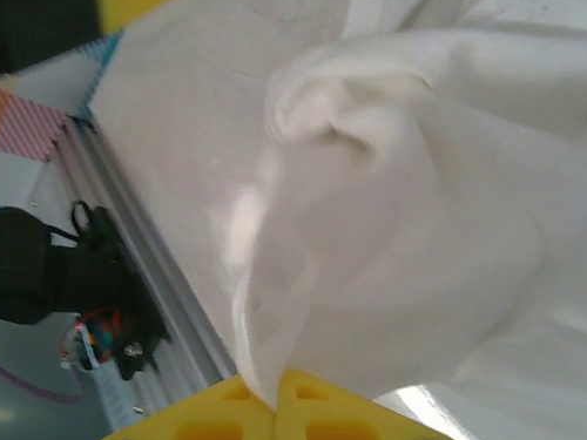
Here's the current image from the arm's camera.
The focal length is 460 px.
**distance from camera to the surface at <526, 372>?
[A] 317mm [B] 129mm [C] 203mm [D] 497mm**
[C] 203mm

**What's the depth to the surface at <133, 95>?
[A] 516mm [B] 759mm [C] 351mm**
[A] 516mm

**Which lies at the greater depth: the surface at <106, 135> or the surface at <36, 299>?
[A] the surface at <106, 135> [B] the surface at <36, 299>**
[A] the surface at <106, 135>

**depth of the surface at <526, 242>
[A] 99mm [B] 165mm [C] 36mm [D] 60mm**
[B] 165mm

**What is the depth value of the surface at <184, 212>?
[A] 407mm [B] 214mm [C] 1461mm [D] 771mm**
[A] 407mm

